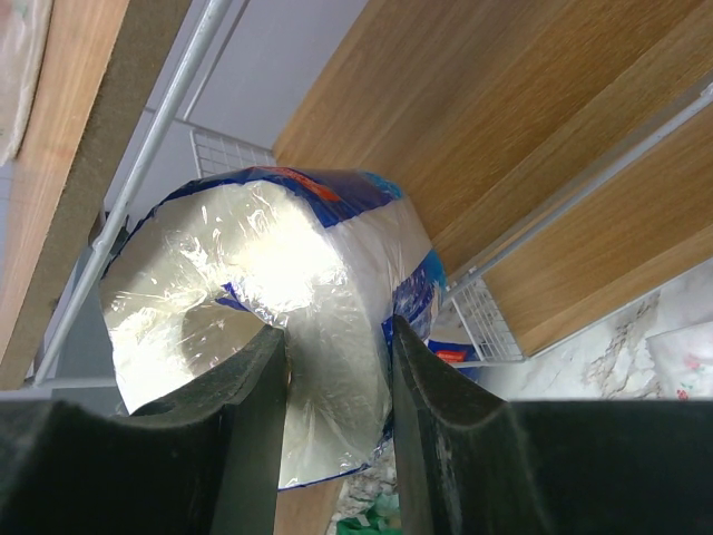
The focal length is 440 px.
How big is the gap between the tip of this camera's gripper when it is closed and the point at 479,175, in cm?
11.0

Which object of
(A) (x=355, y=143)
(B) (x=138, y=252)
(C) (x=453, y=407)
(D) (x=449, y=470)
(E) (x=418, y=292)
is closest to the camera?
(D) (x=449, y=470)

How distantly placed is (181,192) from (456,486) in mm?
112

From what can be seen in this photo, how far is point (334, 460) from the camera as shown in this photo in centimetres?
13.2

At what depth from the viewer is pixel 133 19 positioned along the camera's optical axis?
71 mm

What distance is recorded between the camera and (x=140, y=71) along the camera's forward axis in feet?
0.26

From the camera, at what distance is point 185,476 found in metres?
0.06

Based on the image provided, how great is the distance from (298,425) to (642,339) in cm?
35.1

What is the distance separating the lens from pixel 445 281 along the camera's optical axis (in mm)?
197

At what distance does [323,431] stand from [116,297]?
0.264 ft

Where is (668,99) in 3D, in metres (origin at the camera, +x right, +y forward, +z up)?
(0.111, 0.155, 0.061)

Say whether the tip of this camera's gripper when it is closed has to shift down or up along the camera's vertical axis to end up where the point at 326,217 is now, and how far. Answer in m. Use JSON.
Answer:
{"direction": "up", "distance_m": 0.034}

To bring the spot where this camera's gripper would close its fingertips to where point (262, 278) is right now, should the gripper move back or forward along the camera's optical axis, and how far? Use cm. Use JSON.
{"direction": "back", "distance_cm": 2.3}

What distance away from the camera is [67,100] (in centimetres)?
10.3

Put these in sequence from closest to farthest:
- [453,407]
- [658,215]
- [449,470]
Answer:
[449,470] → [453,407] → [658,215]

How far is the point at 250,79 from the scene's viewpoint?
0.43 meters

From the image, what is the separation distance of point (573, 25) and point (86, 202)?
0.638 feet

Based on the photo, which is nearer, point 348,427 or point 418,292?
point 348,427

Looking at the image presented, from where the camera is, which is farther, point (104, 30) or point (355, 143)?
point (355, 143)

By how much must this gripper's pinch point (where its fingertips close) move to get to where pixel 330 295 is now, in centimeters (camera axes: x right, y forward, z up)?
(-0.2, -2.7, 1.2)

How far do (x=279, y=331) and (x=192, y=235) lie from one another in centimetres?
4.0

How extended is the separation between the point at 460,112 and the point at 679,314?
27.2cm

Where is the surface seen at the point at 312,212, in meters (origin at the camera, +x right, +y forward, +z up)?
(-0.013, 0.121, 0.016)

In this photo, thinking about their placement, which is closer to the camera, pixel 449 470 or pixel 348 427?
pixel 449 470

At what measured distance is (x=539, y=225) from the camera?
193 millimetres

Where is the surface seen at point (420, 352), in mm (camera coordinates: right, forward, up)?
(15, 108, -20)

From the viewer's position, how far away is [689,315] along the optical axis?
34.6 cm
